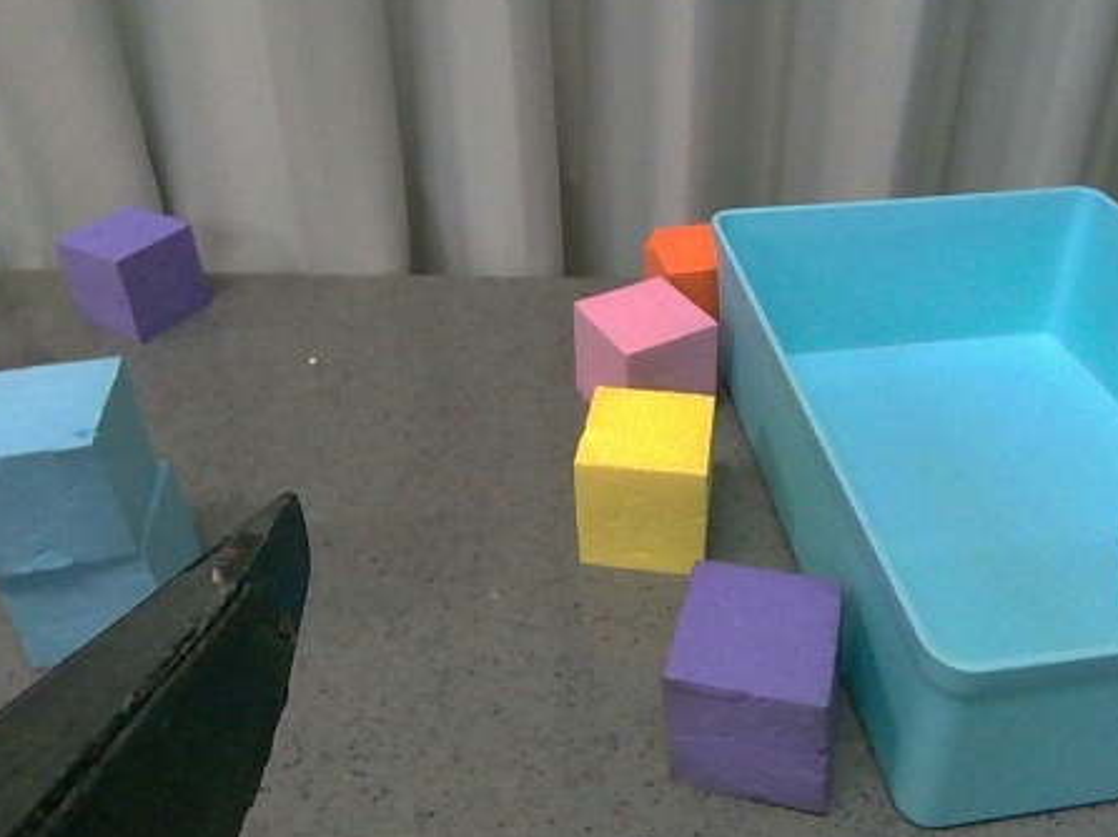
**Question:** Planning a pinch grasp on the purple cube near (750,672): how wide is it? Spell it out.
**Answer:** Fifty-seven millimetres

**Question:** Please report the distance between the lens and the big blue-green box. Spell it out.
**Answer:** Six hundred four millimetres

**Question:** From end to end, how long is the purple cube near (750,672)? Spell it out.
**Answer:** Eighty-one millimetres

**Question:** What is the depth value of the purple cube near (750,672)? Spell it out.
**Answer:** Three hundred forty-five millimetres

